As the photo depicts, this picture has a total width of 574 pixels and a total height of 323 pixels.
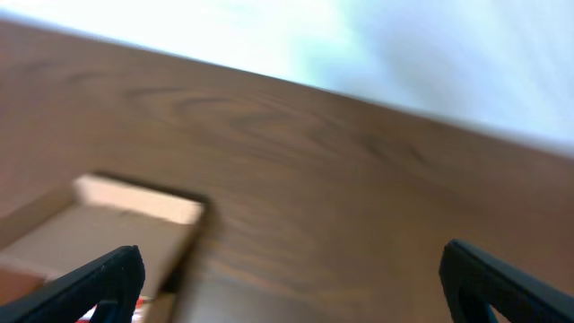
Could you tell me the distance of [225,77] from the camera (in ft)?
1.75

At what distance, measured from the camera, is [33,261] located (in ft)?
1.10

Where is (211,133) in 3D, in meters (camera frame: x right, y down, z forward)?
(-0.125, -0.046, 0.498)

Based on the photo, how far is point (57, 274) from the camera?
0.33 meters

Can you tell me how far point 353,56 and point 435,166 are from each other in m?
0.23

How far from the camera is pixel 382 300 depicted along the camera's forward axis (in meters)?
0.42

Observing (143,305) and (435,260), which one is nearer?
(143,305)

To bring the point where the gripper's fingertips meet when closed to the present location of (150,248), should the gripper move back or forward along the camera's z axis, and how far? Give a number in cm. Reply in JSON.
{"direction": "forward", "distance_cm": 29.8}

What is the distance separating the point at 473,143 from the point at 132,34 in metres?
0.65

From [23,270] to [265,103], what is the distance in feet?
1.30

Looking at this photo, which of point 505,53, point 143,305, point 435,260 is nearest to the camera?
point 143,305

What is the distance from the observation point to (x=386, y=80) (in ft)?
1.68

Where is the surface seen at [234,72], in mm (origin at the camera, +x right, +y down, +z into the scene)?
(-92, -163, 539)

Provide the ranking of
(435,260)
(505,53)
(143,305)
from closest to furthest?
1. (143,305)
2. (435,260)
3. (505,53)

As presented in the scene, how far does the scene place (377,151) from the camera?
49.6cm

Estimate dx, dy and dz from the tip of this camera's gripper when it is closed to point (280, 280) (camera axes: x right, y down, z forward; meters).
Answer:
(-0.006, 0.141, 0.329)

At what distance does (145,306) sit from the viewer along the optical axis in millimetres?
324

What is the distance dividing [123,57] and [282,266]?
18.65 inches

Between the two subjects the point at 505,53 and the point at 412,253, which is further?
the point at 505,53

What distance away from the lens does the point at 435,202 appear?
1.540 ft

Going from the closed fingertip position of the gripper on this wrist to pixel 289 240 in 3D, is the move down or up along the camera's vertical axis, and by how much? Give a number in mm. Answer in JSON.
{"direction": "down", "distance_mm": 88}

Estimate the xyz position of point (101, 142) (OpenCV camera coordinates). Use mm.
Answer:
(-307, -30, 487)

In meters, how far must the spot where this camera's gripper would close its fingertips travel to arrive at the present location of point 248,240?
0.36

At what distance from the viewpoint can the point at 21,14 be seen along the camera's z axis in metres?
0.54

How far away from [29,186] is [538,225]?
81.6cm

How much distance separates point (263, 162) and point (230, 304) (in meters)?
0.22

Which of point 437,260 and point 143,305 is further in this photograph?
point 437,260
